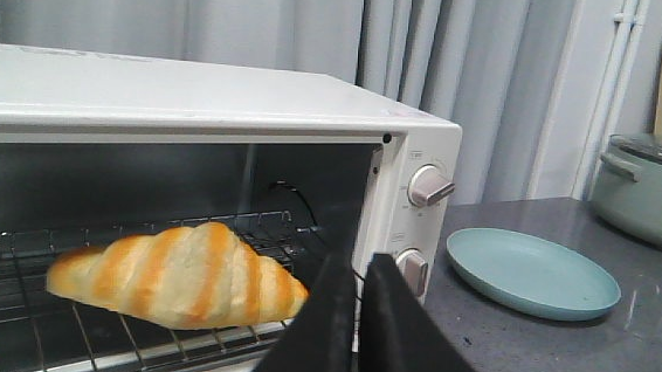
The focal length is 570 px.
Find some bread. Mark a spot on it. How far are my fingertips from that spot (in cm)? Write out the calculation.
Where the fingertips would meet: pixel (360, 295), depth: about 11.6 cm
Bread: pixel (177, 275), depth: about 33.8 cm
Forward = object depth - fingertip depth = 33.8 - 11.6 = 22.2 cm
Right of the fingertips: about -10.7 cm
Down from the fingertips: about 5.1 cm
Distance = sqrt(forward^2 + right^2 + down^2) = sqrt(22.2^2 + (-10.7)^2 + 5.1^2) = 25.2 cm
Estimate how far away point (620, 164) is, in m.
0.894
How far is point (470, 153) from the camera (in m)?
0.890
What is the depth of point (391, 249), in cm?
45.9
